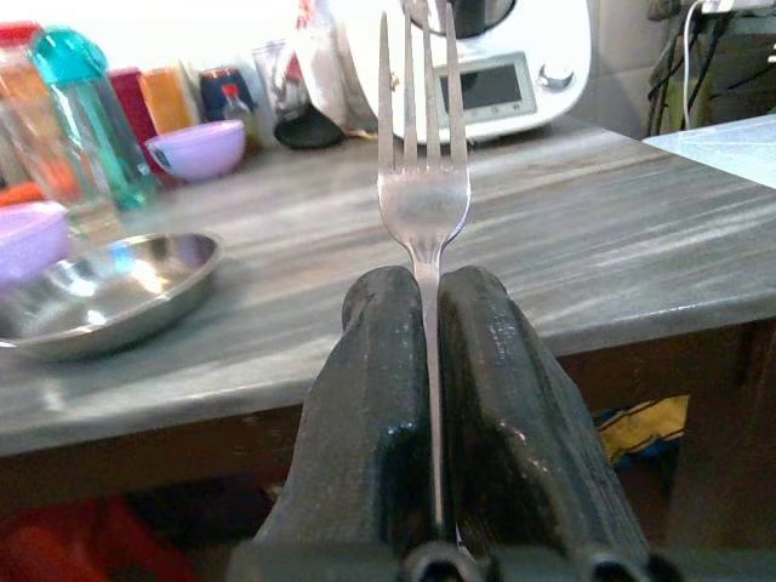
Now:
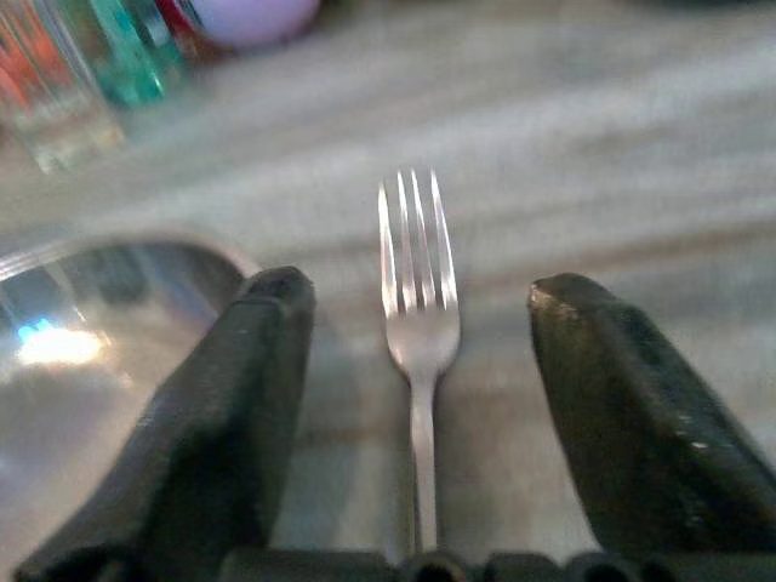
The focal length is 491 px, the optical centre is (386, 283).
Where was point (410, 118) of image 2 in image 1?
[289, 203]
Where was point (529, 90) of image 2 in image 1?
[347, 189]
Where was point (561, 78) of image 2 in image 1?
[363, 183]
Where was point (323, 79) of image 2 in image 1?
[244, 192]
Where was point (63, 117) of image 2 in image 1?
[91, 210]
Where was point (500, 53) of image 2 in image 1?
[339, 176]
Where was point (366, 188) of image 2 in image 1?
[266, 227]
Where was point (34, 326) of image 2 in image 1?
[120, 269]
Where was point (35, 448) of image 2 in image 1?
[128, 303]
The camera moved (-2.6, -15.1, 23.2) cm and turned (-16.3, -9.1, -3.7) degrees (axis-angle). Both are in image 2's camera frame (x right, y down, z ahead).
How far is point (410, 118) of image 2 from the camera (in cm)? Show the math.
Same point in image 1: (289, 203)
Lens distortion: small
Corrected for the turn = (289, 203) rotated by (16.3, 9.1, 3.7) degrees = (374, 47)
Parallax in y = 47 - 118 = -71 px
Pixels from centre = 47 - 283 = -236 px
Depth = (focal length * move down - pixels from centre * move ahead) / parallax = (491 * (-15.1) - (-236) * 23.2) / (-71) = (-7414.1 - (-5475.2)) / (-71) = -1938.9 / (-71) = 27.3 cm
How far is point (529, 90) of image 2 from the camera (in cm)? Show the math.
Same point in image 1: (347, 189)
Lens distortion: small
Corrected for the turn = (347, 189) rotated by (16.3, 9.1, 3.7) degrees = (437, 31)
Parallax in x = 437 - 529 = -92 px
Pixels from centre = 437 - 386 = 51 px
Depth = (focal length * move right - pixels from centre * move ahead) / parallax = (491 * (-2.6) - 51 * 23.2) / (-92) = (-1276.6 - 1183.2) / (-92) = -2459.8 / (-92) = 26.7 cm
